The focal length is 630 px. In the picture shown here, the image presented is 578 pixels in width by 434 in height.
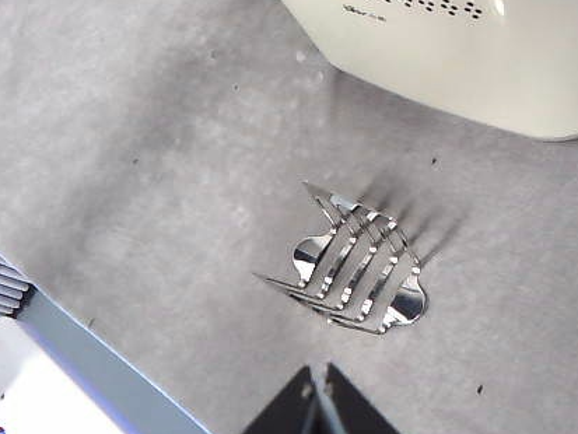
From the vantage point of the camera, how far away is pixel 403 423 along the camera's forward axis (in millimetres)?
397

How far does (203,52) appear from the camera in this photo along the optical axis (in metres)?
0.630

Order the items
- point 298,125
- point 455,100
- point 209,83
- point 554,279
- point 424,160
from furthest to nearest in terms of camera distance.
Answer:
1. point 209,83
2. point 298,125
3. point 424,160
4. point 455,100
5. point 554,279

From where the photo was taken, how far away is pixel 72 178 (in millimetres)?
661

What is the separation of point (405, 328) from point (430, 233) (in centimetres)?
6.9

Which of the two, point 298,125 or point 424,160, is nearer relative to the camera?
point 424,160

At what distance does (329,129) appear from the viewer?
20.34 inches

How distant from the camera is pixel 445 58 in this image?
0.367 m

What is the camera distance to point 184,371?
501mm

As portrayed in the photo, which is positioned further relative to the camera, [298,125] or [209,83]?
[209,83]

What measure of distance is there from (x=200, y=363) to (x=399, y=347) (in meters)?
0.167

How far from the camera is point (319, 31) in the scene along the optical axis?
45.8 cm

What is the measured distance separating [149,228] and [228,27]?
0.210 m

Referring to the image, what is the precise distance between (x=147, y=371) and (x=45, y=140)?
0.317 metres

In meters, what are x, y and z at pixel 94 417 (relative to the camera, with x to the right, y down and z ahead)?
(-0.163, 0.169, 0.529)

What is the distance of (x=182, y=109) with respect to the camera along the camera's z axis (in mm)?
615

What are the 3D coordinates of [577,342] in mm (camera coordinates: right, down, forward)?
(170, 74, 363)

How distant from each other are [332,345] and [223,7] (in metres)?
0.367

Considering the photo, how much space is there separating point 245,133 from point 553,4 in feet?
1.038

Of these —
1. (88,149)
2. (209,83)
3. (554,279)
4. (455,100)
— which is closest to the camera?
(554,279)

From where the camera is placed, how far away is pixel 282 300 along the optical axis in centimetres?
48.0

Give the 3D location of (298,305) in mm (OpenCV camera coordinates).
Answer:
(7, 67, 470)

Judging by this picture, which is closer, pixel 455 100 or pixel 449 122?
pixel 455 100
